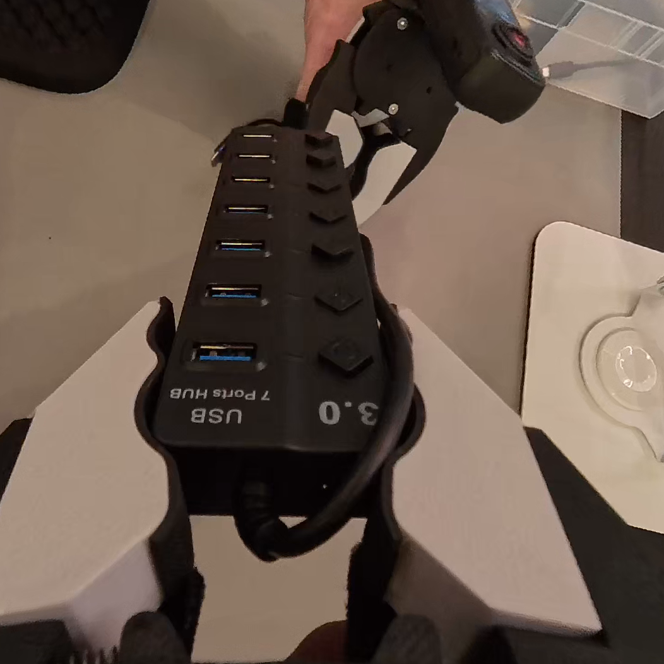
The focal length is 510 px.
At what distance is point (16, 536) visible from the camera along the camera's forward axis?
0.064 metres

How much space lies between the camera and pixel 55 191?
0.334 metres

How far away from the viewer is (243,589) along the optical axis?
0.295m

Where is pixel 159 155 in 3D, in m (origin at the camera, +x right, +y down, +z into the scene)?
(-0.127, -0.126, 0.364)

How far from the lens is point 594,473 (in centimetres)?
38.2

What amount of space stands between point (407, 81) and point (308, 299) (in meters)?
0.234

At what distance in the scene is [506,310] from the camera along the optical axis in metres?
0.408

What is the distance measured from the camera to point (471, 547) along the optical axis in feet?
0.231

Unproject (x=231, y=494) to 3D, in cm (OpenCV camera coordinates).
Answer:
(-1.9, 3.1, 9.3)

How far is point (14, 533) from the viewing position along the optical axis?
0.212 ft

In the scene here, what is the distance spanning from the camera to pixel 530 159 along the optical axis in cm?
45.9

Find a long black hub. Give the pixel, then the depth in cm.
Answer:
(279,277), 12.4 cm
